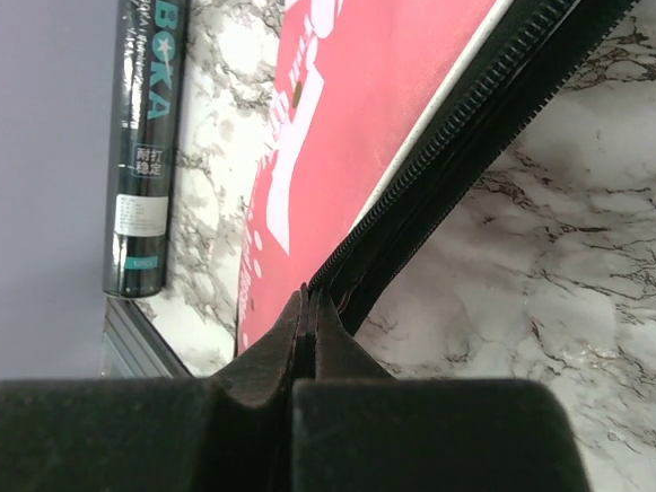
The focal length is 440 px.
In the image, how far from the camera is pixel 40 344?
0.63m

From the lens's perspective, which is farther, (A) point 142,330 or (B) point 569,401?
(A) point 142,330

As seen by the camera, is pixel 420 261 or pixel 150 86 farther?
pixel 150 86

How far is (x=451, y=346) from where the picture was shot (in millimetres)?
266

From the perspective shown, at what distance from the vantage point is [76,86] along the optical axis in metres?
0.53

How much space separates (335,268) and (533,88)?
3.01 inches

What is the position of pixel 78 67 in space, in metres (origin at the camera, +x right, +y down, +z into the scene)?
(-0.297, -0.213, 0.522)

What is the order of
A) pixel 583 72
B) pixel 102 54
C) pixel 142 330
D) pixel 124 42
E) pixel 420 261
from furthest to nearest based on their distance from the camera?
1. pixel 142 330
2. pixel 102 54
3. pixel 124 42
4. pixel 420 261
5. pixel 583 72

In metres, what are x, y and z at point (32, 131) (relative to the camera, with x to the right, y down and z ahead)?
(-0.349, -0.135, 0.518)

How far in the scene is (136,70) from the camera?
1.447 feet

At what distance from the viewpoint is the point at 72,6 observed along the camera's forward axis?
0.49 meters

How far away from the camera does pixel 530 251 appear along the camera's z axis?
230 mm

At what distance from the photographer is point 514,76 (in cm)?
10.4

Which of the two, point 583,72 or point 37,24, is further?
point 37,24

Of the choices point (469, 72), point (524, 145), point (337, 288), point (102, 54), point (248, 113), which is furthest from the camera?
point (102, 54)

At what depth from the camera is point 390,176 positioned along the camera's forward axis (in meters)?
0.13

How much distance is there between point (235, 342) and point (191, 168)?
7.60 inches

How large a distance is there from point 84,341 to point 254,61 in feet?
1.71

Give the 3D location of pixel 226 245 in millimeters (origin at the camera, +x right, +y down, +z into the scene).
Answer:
(-100, -1, 436)

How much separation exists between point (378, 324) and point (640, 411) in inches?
6.00

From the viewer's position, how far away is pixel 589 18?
9.4 centimetres

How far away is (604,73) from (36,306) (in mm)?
686

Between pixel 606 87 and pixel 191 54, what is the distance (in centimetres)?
40.5
